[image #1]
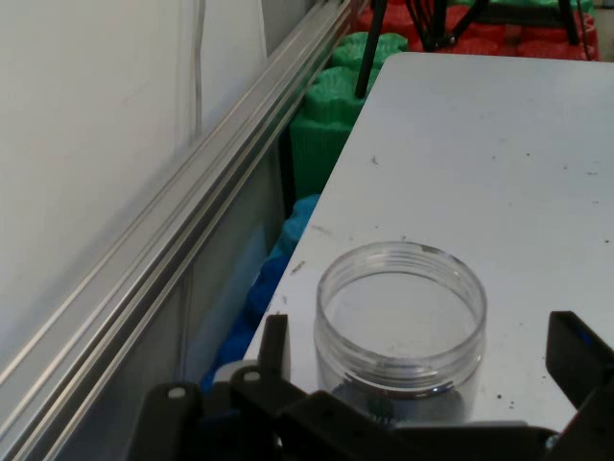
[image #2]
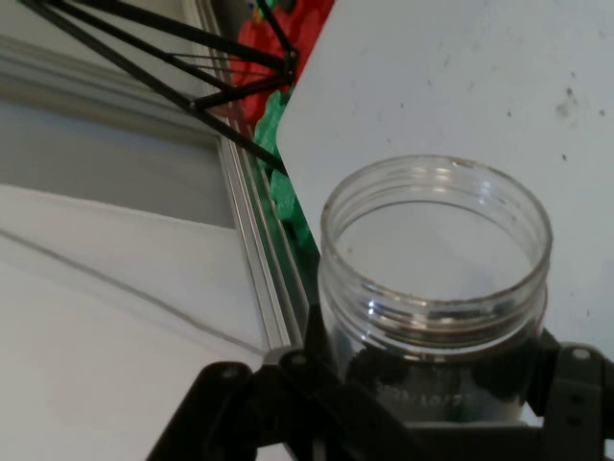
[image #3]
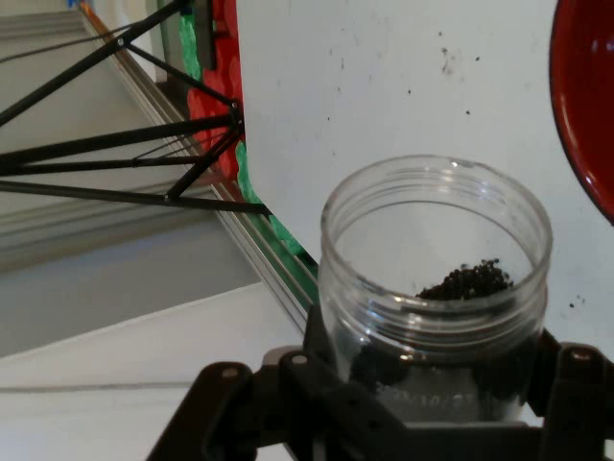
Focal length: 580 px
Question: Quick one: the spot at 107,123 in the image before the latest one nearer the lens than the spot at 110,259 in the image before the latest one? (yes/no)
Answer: No.

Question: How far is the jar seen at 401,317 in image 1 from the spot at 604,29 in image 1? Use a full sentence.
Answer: In the real scene, the jar seen at 401,317 in image 1 and the spot at 604,29 in image 1 are separated by 91.9 inches, point to point.

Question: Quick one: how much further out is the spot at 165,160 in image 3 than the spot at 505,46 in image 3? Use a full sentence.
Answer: Along the optical axis, the spot at 165,160 in image 3 lies beyond the spot at 505,46 in image 3 by 28.2 inches.

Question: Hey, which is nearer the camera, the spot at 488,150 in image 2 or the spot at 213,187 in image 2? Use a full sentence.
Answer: Depth-wise, of the spot at 488,150 in image 2 and the spot at 213,187 in image 2, the nearer is the spot at 488,150 in image 2.

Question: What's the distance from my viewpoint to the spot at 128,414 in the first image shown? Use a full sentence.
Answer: Relative to the camera, the spot at 128,414 in the first image shown sits at a depth of 27.2 inches.

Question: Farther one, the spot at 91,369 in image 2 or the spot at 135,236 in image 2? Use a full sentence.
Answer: Of the two, the spot at 91,369 in image 2 and the spot at 135,236 in image 2, the farther is the spot at 135,236 in image 2.

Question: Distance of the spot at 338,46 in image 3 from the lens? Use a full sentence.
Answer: The depth at the spot at 338,46 in image 3 is 20.8 inches.

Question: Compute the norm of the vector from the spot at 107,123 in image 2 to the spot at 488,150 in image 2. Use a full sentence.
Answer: distance from the spot at 107,123 in image 2 to the spot at 488,150 in image 2 is roughly 30.7 inches

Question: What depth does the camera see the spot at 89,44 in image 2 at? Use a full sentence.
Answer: The spot at 89,44 in image 2 lies at roughly 29.8 inches from the camera.

